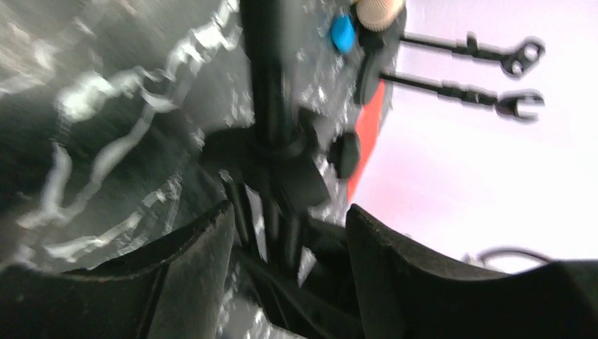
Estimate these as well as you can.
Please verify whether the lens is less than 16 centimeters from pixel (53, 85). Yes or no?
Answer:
Yes
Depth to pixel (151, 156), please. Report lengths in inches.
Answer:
Looks like 6.0 inches.
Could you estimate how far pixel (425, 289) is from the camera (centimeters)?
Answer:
Approximately 6.1 centimeters.
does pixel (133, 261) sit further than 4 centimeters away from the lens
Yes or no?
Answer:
Yes
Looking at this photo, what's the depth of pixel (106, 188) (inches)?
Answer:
That's 5.3 inches.
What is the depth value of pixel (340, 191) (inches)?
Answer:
About 25.4 inches.
